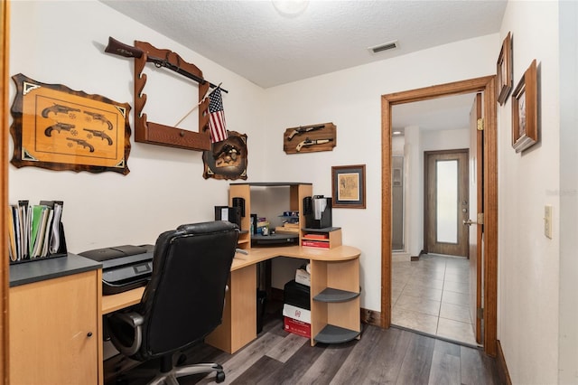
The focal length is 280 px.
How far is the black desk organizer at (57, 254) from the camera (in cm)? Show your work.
Edge pixels: (10, 263), (63, 225)
Actual size: about 35.4 cm
Size in the image = sqrt((63 - 10)^2 + (263 - 225)^2) = 65 px
Depth = focal length * actual size / size in the image = 280 * 35.4 / 65 = 152.5 cm
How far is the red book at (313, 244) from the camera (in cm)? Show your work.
Edge pixels: (301, 243), (330, 245)
Actual size: about 27.5 cm
Size in the image = sqrt((330 - 301)^2 + (245 - 243)^2) = 29 px
Depth = focal length * actual size / size in the image = 280 * 27.5 / 29 = 265.5 cm
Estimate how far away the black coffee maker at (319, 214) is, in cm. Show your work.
Edge pixels: (317, 195), (317, 228)
Actual size: about 32.6 cm
Size in the image = 228 - 195 = 33 px
Depth = focal length * actual size / size in the image = 280 * 32.6 / 33 = 276.6 cm
